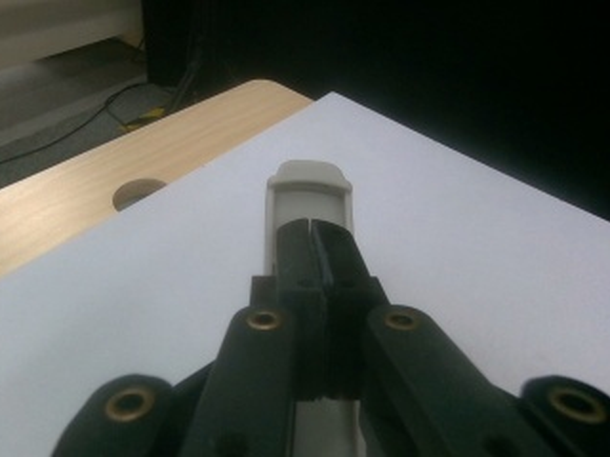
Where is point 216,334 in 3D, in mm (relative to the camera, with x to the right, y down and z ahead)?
(-52, 62, 238)

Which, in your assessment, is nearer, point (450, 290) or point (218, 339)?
point (218, 339)

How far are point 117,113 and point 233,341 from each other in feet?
5.573

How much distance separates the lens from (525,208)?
379 mm

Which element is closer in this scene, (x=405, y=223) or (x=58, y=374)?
(x=58, y=374)

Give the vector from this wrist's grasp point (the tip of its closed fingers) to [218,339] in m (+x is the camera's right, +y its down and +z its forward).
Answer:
(-0.050, 0.057, 0.122)

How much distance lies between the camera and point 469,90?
748 millimetres

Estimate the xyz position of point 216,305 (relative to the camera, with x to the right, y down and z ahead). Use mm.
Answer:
(-55, 48, 251)

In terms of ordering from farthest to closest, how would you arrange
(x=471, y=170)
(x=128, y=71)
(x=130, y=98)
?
(x=128, y=71)
(x=130, y=98)
(x=471, y=170)

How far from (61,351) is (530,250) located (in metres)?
0.337

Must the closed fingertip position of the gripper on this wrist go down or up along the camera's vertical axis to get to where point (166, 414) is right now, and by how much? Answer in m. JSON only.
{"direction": "down", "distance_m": 0.018}

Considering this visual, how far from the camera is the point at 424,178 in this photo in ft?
1.268

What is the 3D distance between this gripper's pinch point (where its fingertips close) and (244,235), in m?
0.188

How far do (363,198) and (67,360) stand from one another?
0.796 ft

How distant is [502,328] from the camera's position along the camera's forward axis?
0.917ft

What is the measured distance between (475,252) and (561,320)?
70 mm

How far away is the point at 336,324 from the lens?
83mm

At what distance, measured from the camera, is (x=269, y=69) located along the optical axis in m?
1.080

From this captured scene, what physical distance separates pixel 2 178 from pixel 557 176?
1.448 meters

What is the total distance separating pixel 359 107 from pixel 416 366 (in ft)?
1.400

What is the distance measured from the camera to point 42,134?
1.370m

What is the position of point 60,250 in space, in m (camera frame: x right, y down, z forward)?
(-0.160, 0.014, 0.257)

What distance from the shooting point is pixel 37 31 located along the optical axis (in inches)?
47.32

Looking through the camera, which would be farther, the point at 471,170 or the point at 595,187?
the point at 595,187

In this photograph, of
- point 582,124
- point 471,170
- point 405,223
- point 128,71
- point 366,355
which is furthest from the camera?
point 128,71

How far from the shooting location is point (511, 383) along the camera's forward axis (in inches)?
9.93

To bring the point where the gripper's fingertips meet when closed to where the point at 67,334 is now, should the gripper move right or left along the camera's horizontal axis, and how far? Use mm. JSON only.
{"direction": "left", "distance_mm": 132}
